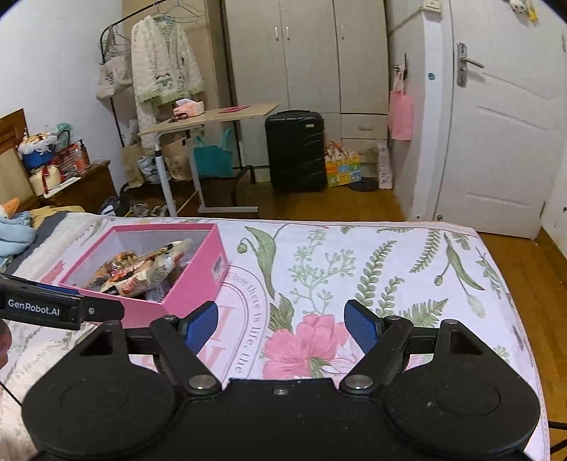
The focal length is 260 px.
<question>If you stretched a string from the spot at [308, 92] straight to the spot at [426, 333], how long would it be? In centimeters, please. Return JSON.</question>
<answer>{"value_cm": 182.1}</answer>
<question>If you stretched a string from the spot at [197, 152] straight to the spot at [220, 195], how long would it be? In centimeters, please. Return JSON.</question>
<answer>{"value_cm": 33.1}</answer>
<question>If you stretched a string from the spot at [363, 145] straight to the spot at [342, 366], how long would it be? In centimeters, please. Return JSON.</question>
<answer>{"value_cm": 173.0}</answer>
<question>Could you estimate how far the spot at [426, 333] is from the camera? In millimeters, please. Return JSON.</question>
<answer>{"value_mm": 84}</answer>
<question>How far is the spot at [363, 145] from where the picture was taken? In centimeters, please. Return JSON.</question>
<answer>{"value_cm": 173.3}</answer>
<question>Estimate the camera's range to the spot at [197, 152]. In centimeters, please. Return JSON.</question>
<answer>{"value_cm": 152.9}</answer>
